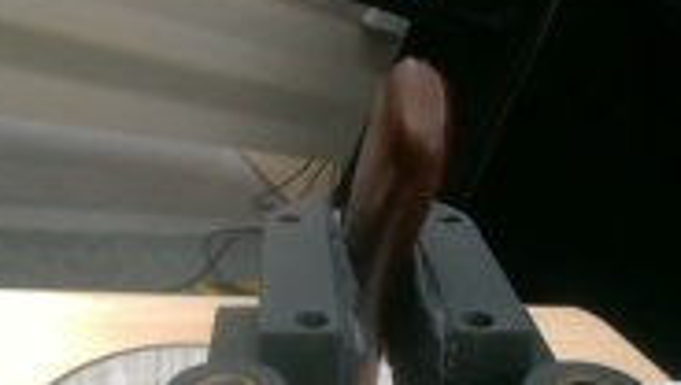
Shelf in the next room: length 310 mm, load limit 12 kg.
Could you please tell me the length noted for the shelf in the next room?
It is 310 mm.
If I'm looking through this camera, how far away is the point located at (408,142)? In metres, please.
0.09
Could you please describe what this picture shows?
A grey gripper is holding a smooth, reddish-brown object upright between its two jaws, in a slightly blurry view.
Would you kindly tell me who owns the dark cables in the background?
I'm sorry, but the photo can't tell me who owns them.
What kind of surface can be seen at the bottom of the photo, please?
A light wood-coloured tabletop.
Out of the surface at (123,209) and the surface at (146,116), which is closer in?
surface at (146,116)
